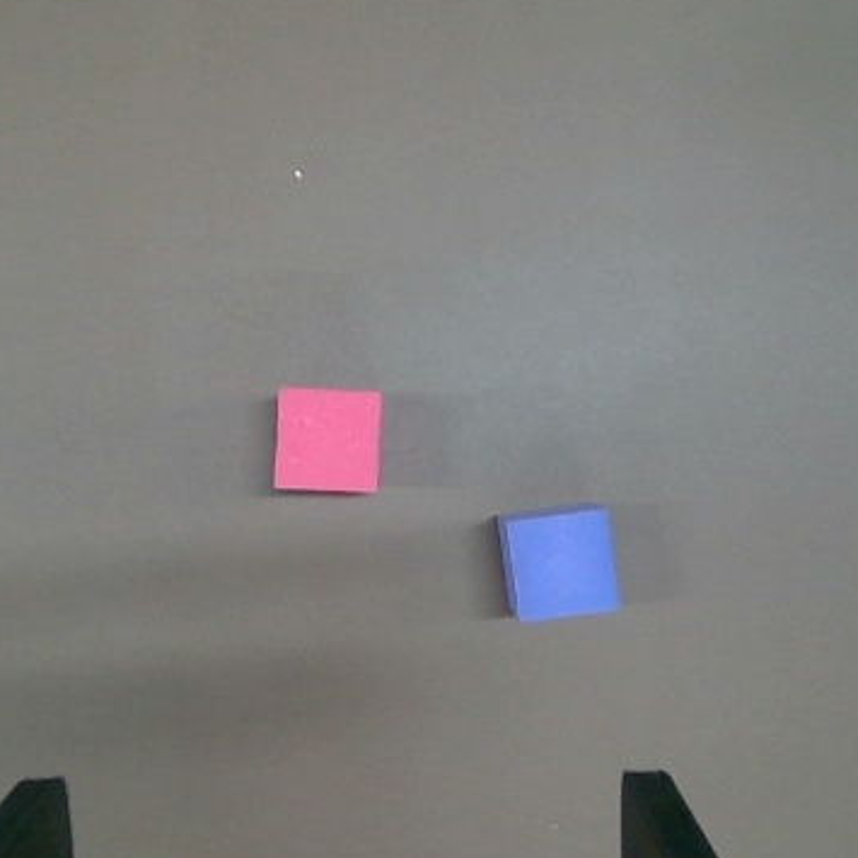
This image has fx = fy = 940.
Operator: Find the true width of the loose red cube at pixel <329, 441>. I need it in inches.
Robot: 2.4 inches
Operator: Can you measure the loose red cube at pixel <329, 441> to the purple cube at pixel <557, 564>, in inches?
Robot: 5.9 inches
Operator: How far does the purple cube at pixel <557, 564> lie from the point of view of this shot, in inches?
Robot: 21.4 inches
